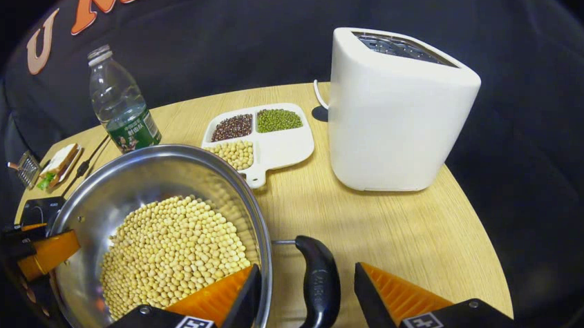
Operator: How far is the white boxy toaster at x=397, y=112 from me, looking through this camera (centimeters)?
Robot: Depth: 14.6 centimeters.
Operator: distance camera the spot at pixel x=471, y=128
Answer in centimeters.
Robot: Somewhere near 49.4 centimeters.
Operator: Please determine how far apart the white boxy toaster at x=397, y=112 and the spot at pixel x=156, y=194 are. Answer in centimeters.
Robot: approx 25.0 centimeters
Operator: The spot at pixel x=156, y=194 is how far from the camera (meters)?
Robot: About 0.210 meters from the camera.
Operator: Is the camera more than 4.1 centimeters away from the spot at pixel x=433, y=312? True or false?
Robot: True
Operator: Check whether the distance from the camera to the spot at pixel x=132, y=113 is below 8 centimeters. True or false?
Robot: False
